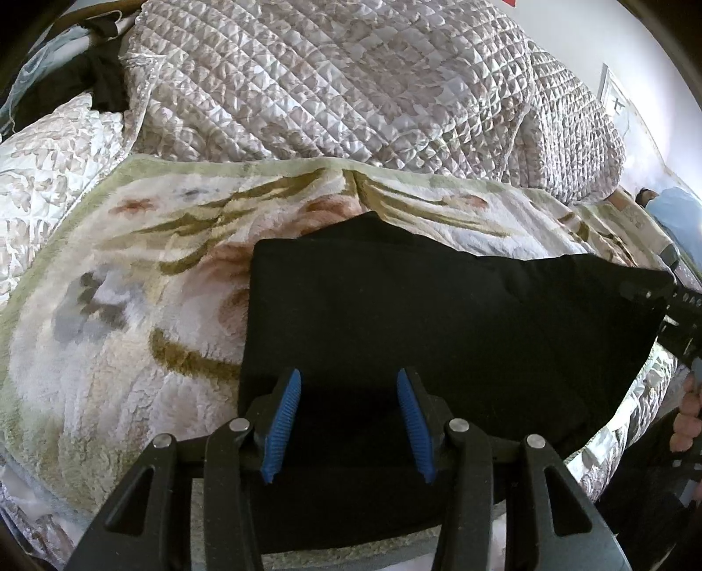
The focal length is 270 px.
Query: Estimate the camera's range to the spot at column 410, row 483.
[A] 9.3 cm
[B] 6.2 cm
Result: [A]
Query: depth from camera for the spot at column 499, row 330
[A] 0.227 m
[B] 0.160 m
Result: [B]
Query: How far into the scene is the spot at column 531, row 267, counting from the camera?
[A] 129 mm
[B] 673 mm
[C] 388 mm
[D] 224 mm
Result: [D]
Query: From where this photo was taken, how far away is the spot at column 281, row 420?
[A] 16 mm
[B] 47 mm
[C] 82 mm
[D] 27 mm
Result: [C]
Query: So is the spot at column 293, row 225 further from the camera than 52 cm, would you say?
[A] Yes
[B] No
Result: [B]
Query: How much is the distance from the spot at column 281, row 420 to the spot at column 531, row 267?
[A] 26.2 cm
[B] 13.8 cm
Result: [A]
